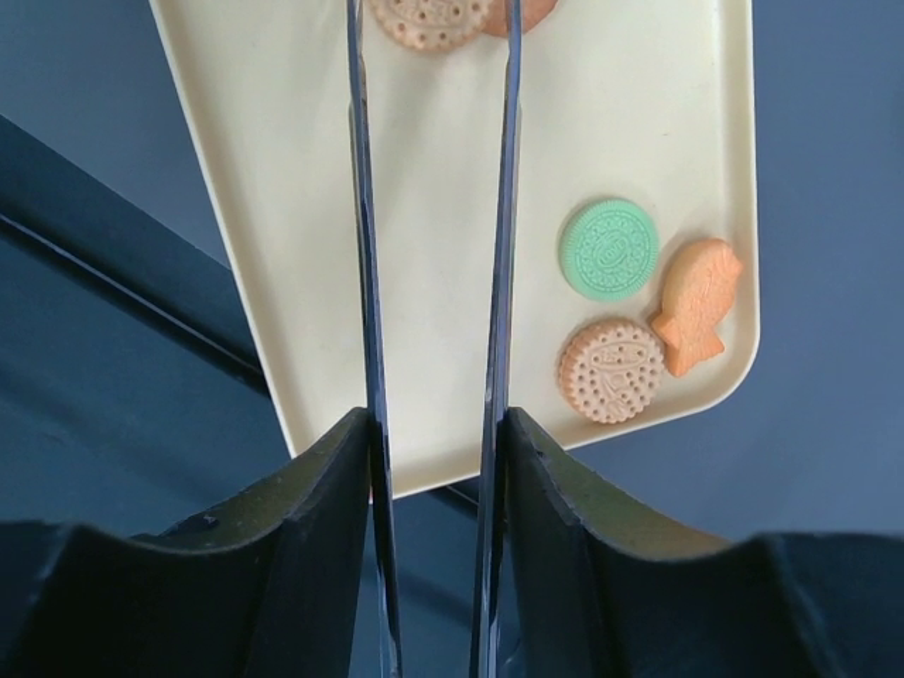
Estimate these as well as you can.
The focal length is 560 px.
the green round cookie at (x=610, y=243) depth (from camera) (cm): 23.8
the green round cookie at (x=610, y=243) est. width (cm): 4.4
